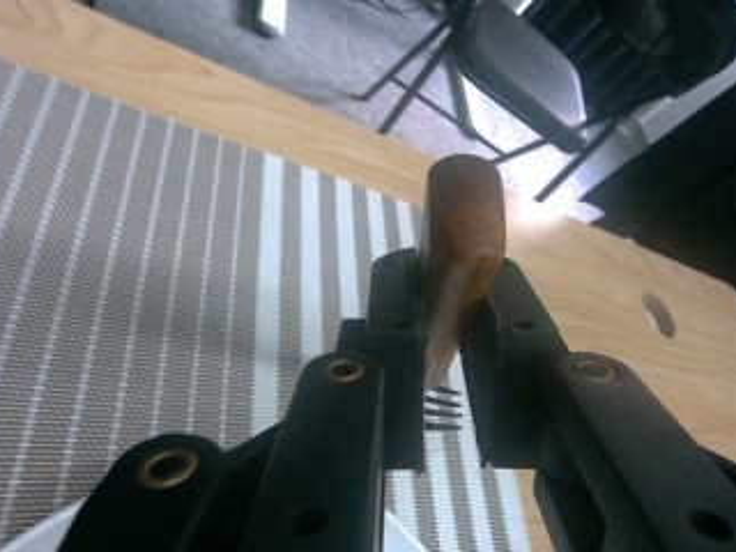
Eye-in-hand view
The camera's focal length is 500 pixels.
Quick check: how far is the surface at [633, 396] from the surface at [49, 102]?
=> Roughly 264 millimeters.
how far away is the surface at [125, 159] from the camera in this shot
=> The depth is 239 millimeters.
Guess how far the surface at [49, 102] is from the lens.
=> Maybe 233 millimeters.
Range to the surface at [157, 95]?
=> 268 millimeters, roughly.
Find the depth of the surface at [633, 396].
=> About 62 millimeters from the camera.
